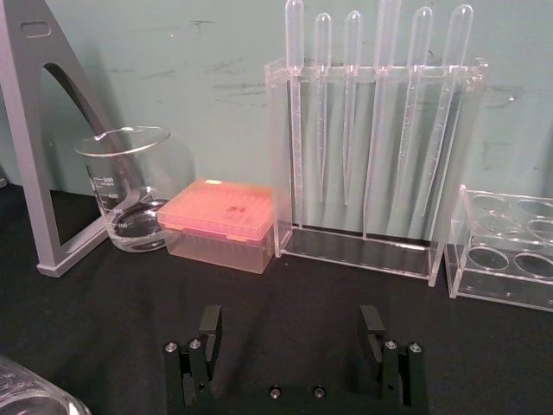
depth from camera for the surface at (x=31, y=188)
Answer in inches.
Approximately 12.5 in.
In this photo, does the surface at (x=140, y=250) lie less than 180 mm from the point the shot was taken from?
No.
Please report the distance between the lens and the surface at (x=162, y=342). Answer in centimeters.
Approximately 27.1 cm.
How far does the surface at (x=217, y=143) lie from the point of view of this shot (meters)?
Approximately 0.395 m.
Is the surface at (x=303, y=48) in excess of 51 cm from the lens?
No.
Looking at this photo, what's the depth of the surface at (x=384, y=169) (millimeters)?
Approximately 342 mm.
